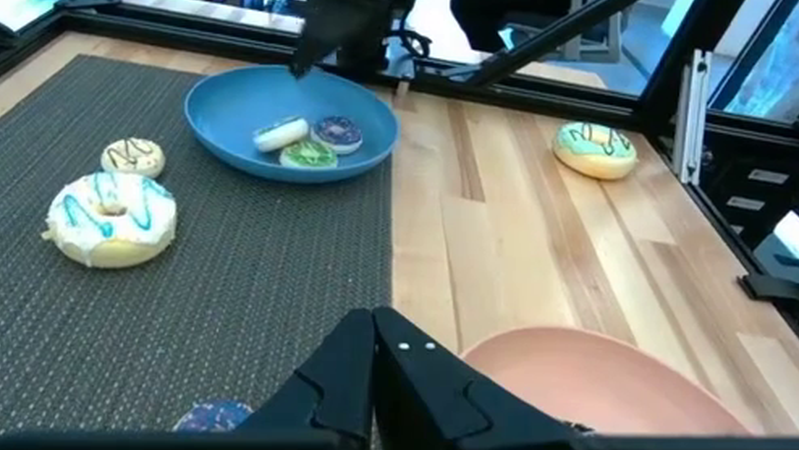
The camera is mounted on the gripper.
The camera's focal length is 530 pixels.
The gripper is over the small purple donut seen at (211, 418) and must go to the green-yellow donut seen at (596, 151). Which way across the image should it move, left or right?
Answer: Right.
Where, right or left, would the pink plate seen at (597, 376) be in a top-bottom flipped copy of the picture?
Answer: Right.
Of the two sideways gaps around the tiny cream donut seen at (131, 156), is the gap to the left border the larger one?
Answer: No.
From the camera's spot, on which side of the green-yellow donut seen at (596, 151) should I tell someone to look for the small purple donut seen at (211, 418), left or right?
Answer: Left.
